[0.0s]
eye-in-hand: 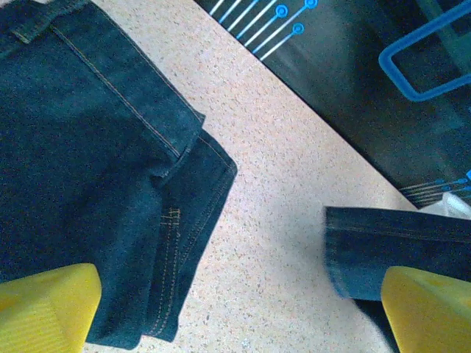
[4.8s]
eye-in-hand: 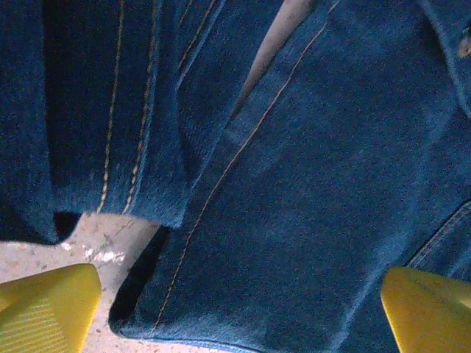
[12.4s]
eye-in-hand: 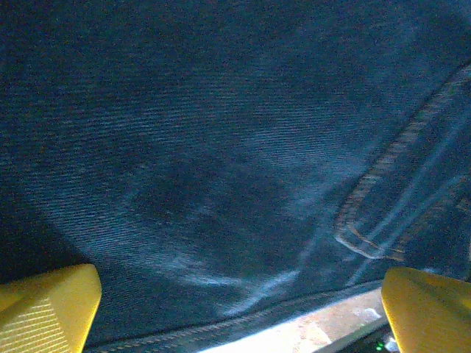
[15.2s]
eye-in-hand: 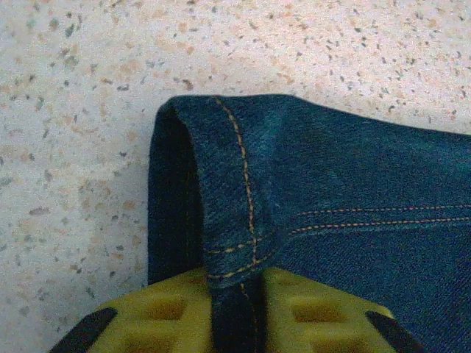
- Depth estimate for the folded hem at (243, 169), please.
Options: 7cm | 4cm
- 7cm
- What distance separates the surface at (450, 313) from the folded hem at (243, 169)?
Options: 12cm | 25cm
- 12cm
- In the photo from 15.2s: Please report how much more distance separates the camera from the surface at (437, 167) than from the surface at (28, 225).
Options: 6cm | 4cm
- 4cm
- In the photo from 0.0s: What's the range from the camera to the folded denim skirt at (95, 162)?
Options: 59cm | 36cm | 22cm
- 22cm
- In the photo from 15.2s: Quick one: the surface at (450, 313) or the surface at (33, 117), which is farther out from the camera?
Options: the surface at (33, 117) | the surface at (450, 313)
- the surface at (450, 313)
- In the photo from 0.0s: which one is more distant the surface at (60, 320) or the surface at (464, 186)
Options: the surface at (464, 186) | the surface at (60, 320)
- the surface at (464, 186)
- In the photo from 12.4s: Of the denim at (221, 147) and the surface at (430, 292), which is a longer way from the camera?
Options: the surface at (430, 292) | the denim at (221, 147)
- the denim at (221, 147)
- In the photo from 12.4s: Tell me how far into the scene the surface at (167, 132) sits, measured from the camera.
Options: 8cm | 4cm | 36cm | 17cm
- 8cm
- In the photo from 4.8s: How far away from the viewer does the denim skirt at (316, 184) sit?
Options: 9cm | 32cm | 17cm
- 17cm
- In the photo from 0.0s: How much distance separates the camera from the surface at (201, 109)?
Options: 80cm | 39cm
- 39cm
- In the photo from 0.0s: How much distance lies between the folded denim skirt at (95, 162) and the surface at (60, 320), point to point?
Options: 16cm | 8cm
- 16cm
